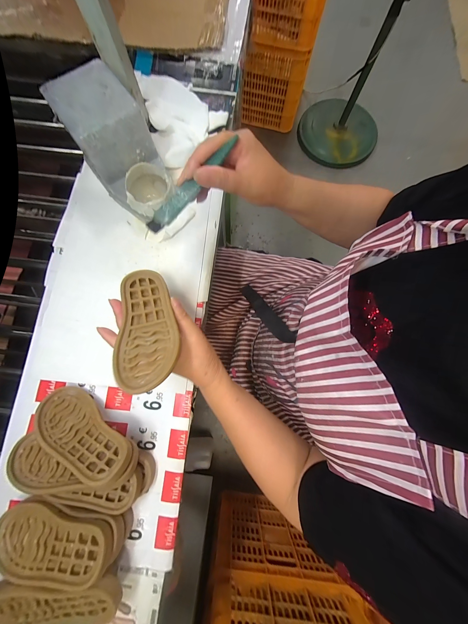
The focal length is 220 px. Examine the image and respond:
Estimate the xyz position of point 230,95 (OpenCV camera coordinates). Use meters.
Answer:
(-0.007, -0.441, 0.451)

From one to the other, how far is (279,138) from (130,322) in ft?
5.535

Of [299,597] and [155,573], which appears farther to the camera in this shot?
[299,597]

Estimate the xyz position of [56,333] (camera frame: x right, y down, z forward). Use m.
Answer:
(-0.279, 0.033, 0.348)

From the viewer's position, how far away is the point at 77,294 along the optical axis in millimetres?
361

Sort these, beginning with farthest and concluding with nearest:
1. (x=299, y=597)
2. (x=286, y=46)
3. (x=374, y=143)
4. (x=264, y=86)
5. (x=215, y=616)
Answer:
1. (x=374, y=143)
2. (x=264, y=86)
3. (x=286, y=46)
4. (x=299, y=597)
5. (x=215, y=616)

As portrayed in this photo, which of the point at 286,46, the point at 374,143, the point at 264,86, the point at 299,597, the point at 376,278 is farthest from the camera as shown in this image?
the point at 374,143

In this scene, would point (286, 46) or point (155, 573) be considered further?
point (286, 46)

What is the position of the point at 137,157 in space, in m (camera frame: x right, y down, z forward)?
(-0.152, -0.245, 0.351)

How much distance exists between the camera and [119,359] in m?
0.237

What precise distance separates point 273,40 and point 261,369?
1462 millimetres

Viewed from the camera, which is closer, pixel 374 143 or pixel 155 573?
pixel 155 573

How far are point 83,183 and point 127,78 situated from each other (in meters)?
0.181

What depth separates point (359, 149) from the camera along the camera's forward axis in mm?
1357

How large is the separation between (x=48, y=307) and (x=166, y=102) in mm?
446

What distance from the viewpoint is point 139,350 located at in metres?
0.247

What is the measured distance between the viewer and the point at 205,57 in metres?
0.449

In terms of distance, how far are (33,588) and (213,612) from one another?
535 millimetres

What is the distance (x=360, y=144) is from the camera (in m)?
1.356

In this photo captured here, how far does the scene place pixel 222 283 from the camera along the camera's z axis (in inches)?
22.49

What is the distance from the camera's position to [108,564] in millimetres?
266

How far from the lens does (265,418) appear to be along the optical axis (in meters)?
0.298

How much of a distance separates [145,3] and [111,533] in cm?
97.7
